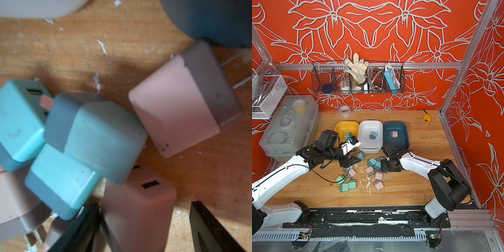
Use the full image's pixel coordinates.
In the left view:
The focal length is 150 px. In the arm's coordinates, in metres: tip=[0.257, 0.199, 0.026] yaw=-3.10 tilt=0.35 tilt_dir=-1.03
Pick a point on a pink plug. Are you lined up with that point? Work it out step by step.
Pink plug: at (139, 214)
Going straight down, the gripper lands at: (145, 210)
Error right in the image ≈ 0.001 m
Error up in the image ≈ 0.014 m, ignoring height (the point only appears below the landing spot because of the viewpoint)
Image right, in the arm's axes = (cos(yaw), sin(yaw)) = (cos(-3.10), sin(-3.10)) = (-0.999, -0.042)
Image up, in the arm's axes = (-sin(yaw), cos(yaw)) = (0.042, -0.999)
Move = error right × image right + error up × image up = 0.001 × (-0.999, -0.042) + 0.014 × (0.042, -0.999) = (0.000, -0.014) m
Target = tip + move = (0.257, 0.199) + (0.000, -0.014) = (0.257, 0.185) m
Length of the move = √(0.000² + (-0.014)²) = 0.014 m
Lined up (within 0.02 m)? 0.014 < 0.02, so yes
